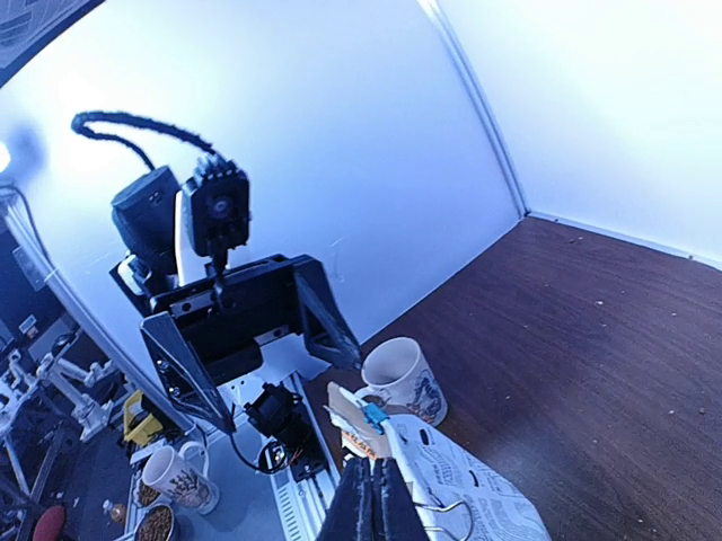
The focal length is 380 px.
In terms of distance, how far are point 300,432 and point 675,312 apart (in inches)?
26.85

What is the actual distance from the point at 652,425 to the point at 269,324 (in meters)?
0.47

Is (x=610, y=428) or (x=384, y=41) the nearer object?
(x=610, y=428)

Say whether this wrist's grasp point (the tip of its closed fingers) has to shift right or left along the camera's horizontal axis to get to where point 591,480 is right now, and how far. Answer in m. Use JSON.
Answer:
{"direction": "right", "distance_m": 0.273}

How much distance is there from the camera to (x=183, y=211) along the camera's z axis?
19.1 cm

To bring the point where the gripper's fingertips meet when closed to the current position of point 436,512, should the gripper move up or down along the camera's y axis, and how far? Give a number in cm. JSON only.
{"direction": "down", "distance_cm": 9.8}

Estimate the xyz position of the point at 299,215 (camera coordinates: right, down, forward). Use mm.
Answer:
(-140, -108, 784)

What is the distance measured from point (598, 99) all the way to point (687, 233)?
0.30 metres

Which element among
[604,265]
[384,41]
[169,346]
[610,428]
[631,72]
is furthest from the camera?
[384,41]

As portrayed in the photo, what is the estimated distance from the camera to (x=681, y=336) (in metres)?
0.43

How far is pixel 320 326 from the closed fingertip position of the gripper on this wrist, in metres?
0.16

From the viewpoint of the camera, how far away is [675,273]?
522 mm

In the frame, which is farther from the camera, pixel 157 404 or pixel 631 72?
pixel 157 404

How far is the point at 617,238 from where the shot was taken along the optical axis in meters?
0.68

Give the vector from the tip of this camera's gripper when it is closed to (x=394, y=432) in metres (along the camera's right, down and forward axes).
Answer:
(0.019, 0.067, 0.173)

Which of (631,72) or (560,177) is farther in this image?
(560,177)

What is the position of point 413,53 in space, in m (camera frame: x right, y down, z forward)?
(0.107, -0.491, 0.780)

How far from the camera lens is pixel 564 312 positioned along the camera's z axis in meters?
0.61

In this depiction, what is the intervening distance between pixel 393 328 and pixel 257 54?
25.49 inches

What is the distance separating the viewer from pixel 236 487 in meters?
0.64

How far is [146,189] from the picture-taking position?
0.24m

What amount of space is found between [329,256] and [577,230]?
1.839ft

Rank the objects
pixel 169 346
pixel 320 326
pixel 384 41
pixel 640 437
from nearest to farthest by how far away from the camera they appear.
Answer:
pixel 169 346 → pixel 320 326 → pixel 640 437 → pixel 384 41

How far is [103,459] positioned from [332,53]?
3.57 metres

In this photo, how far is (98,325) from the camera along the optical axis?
675 millimetres

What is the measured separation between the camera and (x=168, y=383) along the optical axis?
20.2 cm

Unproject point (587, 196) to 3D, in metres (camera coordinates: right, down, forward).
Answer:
(0.484, -0.157, 0.738)
